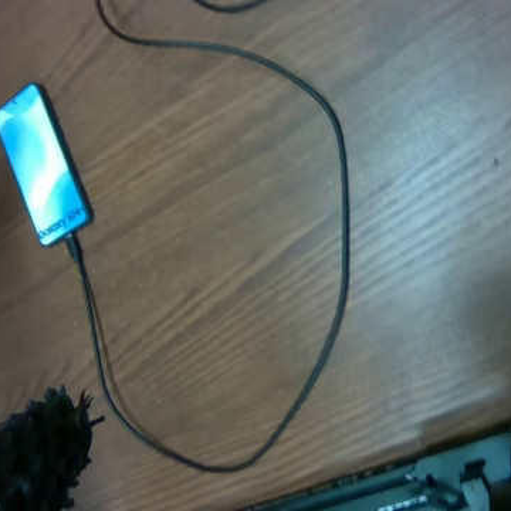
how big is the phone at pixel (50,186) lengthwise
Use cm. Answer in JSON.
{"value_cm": 15.6}

